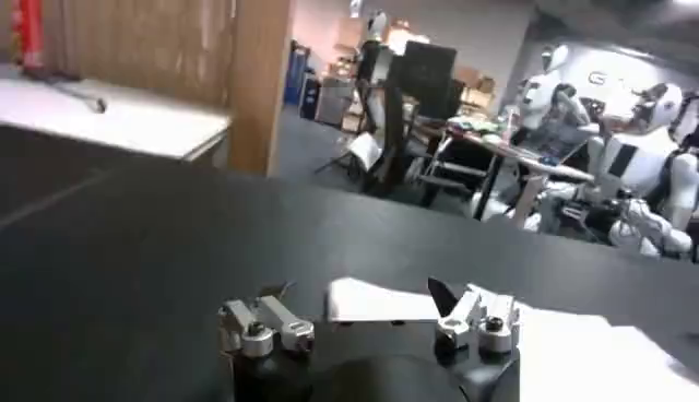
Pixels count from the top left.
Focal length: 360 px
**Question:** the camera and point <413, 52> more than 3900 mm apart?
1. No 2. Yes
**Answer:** 1

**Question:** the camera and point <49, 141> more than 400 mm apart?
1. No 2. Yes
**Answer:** 2

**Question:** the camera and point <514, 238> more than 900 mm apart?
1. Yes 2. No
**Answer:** 2

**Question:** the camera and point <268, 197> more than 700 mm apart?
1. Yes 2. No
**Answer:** 2

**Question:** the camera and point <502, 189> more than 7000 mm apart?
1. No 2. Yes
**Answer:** 1

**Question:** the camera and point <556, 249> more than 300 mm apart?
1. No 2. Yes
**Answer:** 2

